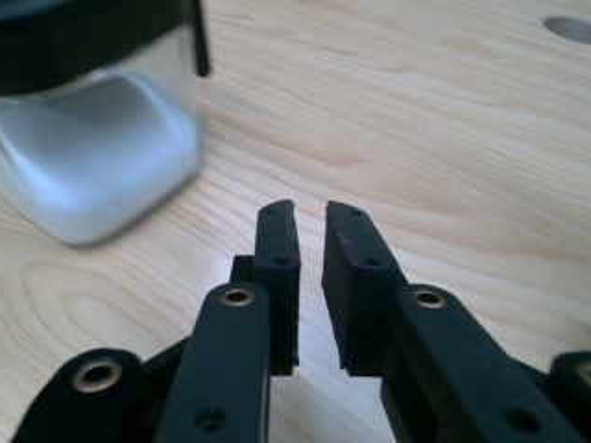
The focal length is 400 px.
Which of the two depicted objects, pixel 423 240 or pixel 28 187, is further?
pixel 423 240

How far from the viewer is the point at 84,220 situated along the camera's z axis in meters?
0.141

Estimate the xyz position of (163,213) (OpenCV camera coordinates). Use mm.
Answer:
(-54, -3, 162)

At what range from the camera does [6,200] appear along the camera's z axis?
6.11 inches

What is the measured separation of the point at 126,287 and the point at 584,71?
315 millimetres

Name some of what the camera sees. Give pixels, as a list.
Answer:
- glass jar (71,139)

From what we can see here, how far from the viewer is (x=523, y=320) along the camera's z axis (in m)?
0.147

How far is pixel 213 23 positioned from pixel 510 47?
21.3 centimetres

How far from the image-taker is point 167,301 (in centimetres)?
13.6

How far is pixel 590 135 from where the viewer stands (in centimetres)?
22.8

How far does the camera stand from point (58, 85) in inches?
3.94

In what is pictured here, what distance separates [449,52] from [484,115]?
73 mm

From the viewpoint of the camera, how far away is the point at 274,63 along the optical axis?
24.8 centimetres

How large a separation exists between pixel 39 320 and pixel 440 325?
0.125 m

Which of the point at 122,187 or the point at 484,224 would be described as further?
the point at 484,224

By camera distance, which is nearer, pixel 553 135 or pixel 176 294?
pixel 176 294

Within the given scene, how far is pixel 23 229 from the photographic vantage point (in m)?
0.149

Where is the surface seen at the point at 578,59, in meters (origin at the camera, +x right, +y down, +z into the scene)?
(0.197, -0.113, 0.288)
